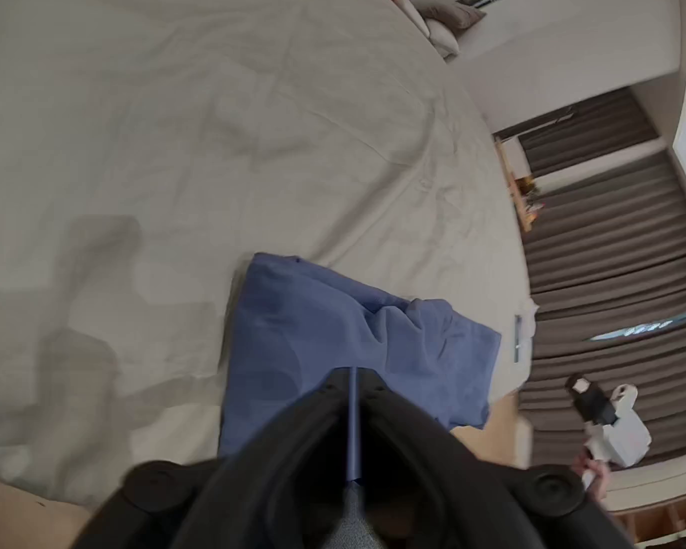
Input: 19 cm: is pixel (x=123, y=348) farther than that from the camera?
Output: No
Input: For this image, is the camera closer to pixel (x=383, y=31) or not, when compared with pixel (x=241, y=148)?
Output: No
Input: Pixel (x=523, y=182): less than 100 cm from camera?
Output: No
Input: Compare pixel (x=513, y=43) with pixel (x=580, y=202): which one is closer to the camera? Reply in plain English.
Output: Comparing how far pixel (x=513, y=43) and pixel (x=580, y=202) are from the camera, the nearer is pixel (x=513, y=43).
Input: what is distance of pixel (x=261, y=6) to the camera
Reply in plain English.
Output: The camera depth at pixel (x=261, y=6) is 20.9 cm.
